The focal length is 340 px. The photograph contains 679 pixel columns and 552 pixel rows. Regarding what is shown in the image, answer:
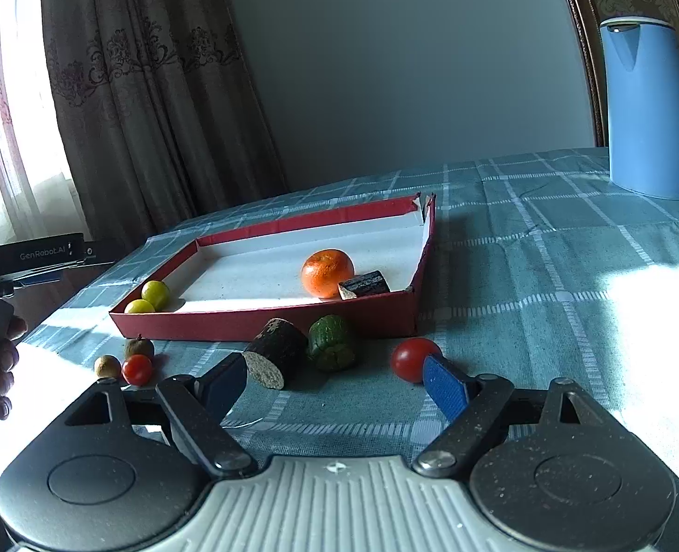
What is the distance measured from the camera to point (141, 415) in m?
0.08

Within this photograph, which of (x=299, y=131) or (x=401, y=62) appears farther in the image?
(x=299, y=131)

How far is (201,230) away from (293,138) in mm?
848

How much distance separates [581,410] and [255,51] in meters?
1.55

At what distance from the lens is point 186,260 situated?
43.9cm

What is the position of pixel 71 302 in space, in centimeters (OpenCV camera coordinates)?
(-51.4, 5.1, 52.2)

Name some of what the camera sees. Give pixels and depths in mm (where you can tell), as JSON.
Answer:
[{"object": "smaller red tomato", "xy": [137, 369], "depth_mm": 242}, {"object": "dark cut stick", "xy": [276, 351], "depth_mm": 204}, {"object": "green fruit", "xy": [332, 343], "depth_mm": 202}, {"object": "teal checked cloth", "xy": [548, 262], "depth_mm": 242}, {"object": "red tray", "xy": [223, 325], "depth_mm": 260}, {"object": "tall blue jug", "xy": [651, 109]}]

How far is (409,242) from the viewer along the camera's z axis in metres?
0.34

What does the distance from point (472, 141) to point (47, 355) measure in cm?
121.6

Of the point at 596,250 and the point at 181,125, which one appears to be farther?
the point at 181,125

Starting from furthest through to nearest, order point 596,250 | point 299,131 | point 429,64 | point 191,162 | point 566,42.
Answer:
point 299,131 > point 191,162 > point 429,64 > point 566,42 > point 596,250

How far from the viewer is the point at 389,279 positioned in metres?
0.29

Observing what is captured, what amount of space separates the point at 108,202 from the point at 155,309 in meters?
0.83

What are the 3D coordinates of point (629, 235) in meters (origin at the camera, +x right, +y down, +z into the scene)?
(0.263, -0.037, 0.232)

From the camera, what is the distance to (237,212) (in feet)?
2.35

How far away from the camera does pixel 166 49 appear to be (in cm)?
89.1

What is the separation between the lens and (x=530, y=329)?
188mm

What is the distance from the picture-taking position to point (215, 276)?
0.40m
